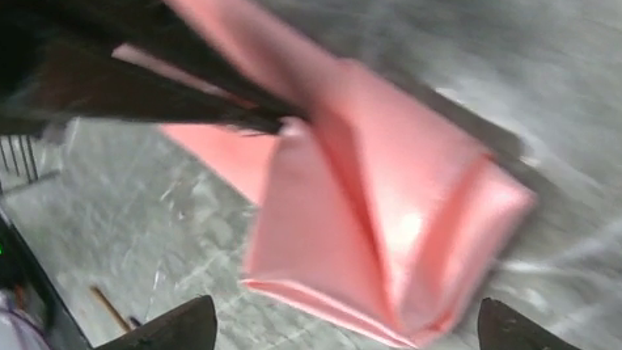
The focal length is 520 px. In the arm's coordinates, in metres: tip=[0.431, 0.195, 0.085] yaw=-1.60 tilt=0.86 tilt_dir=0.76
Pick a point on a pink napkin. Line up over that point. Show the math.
Pink napkin: pixel (388, 214)
Going straight down, the gripper lands at: (420, 274)
Gap right in the image ≈ -0.014 m
Gap up in the image ≈ 0.020 m
Image right, in the arm's axes = (cos(yaw), sin(yaw)) = (cos(-1.60), sin(-1.60)) = (-0.029, -1.000)
Image up, in the arm's axes = (-sin(yaw), cos(yaw)) = (1.000, -0.029)
Move = gap right × image right + gap up × image up = -0.014 × (-0.029, -1.000) + 0.020 × (1.000, -0.029) = (0.020, 0.013) m
Goal = tip + move = (0.431, 0.195) + (0.020, 0.013) = (0.451, 0.208) m
Distance to move = √(0.020² + 0.013²) = 0.024 m
Lined up before the move (within 0.02 m)? 0.024 ≥ 0.02, so no
